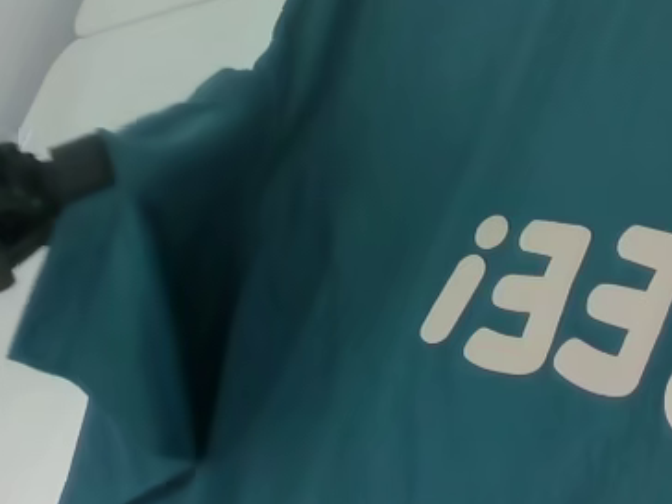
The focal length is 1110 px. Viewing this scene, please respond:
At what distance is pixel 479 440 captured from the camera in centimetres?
36.4

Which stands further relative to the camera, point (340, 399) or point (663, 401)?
point (340, 399)

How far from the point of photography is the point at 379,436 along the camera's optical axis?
398 millimetres

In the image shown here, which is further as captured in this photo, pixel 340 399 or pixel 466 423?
pixel 340 399

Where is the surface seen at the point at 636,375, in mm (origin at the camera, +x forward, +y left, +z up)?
(331, -88, -36)

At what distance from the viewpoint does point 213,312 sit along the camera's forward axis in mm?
493

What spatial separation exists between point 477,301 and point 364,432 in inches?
2.48

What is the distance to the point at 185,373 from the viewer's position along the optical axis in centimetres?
47.4

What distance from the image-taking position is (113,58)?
75.1cm

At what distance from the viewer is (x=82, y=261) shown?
450 millimetres

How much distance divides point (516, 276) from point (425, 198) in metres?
0.067

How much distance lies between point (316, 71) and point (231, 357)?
15.0 cm

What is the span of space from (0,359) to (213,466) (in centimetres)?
26.4

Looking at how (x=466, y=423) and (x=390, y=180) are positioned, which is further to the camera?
(x=390, y=180)

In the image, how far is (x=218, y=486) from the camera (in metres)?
0.448

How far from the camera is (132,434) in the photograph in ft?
1.519

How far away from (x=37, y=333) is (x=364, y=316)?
0.133 meters

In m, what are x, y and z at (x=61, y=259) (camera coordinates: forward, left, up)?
(0.448, 0.110, -0.003)

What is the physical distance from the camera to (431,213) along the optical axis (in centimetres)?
43.2

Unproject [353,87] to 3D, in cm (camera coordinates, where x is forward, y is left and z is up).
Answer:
(51.0, -0.8, 7.5)

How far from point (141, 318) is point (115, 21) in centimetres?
38.7

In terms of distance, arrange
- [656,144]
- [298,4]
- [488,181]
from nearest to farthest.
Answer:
[656,144]
[488,181]
[298,4]

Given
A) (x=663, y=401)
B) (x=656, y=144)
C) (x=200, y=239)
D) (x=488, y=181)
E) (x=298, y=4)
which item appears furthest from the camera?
(x=298, y=4)
